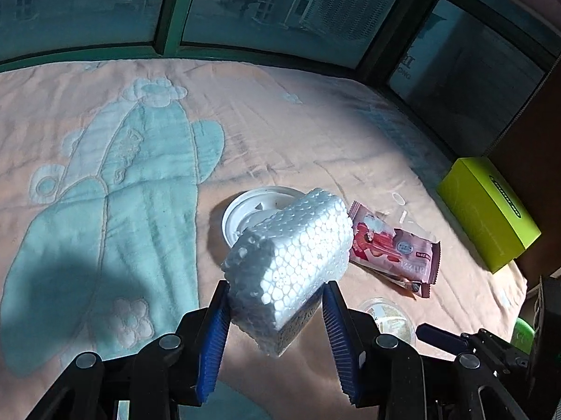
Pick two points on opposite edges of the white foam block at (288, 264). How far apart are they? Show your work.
Real size ≈ 3.6 cm
Opposite edges: (244, 231), (319, 287)
Size in the image = √((319 − 244)² + (287 − 231)²) = 94 px
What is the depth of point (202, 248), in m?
0.25
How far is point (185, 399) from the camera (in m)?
0.06
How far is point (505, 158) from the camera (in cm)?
45.7
